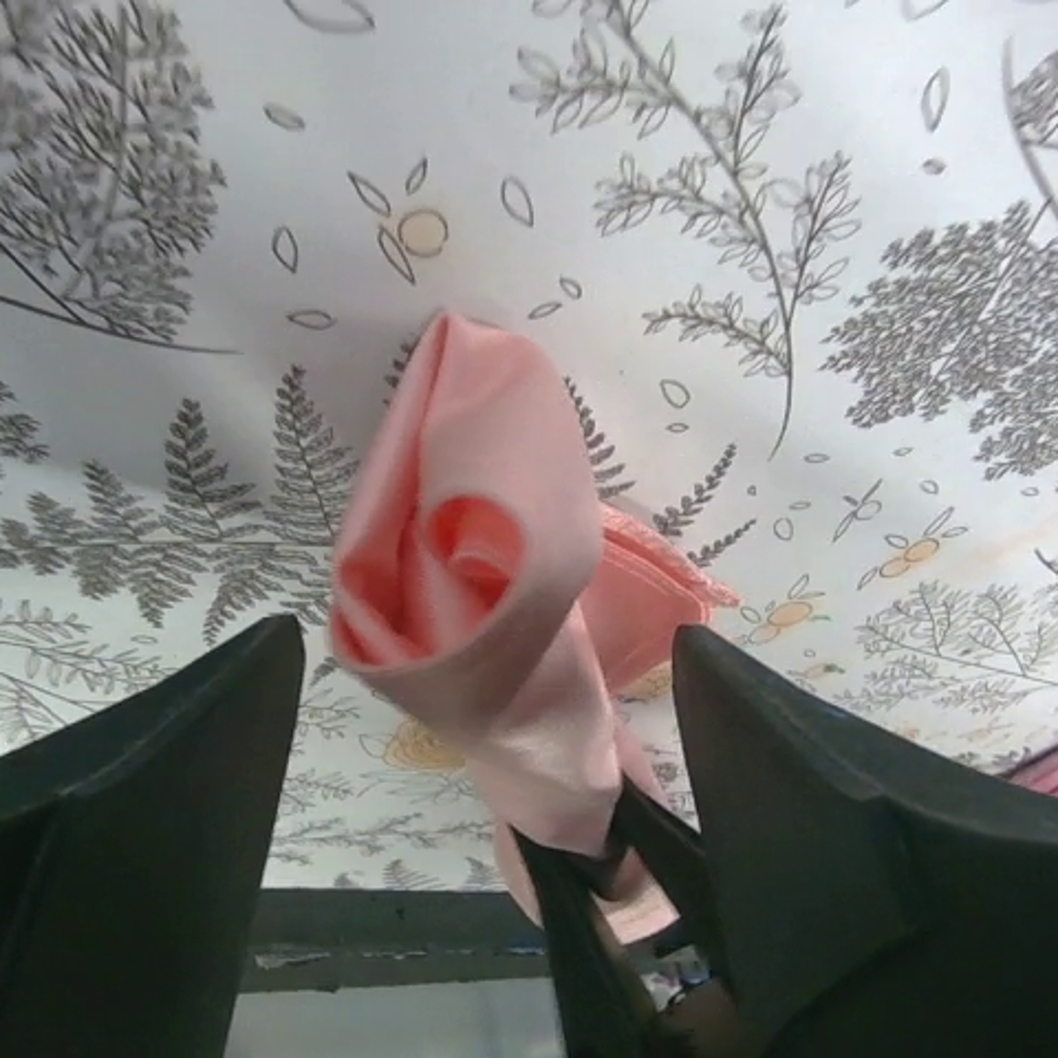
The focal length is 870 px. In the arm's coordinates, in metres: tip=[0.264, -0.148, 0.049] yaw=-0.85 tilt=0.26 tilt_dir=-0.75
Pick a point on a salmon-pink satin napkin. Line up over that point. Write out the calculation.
Salmon-pink satin napkin: at (501, 600)
Where the gripper would land: (484, 641)
Error right in the picture ≈ 0.001 m
Error up in the picture ≈ 0.021 m
Picture right, in the arm's axes = (cos(yaw), sin(yaw)) = (cos(-0.85), sin(-0.85)) = (0.660, -0.751)
Picture up, in the arm's axes = (-sin(yaw), cos(yaw)) = (0.751, 0.660)
Move = error right · picture right + error up · picture up = 0.001 · (0.660, -0.751) + 0.021 · (0.751, 0.660) = (0.016, 0.013) m
New position = tip + move = (0.264, -0.148) + (0.016, 0.013) = (0.280, -0.135) m
Distance to move = √(0.016² + 0.013²) = 0.021 m
Already lined up (within 0.02 m)? 0.021 ≥ 0.02, so no
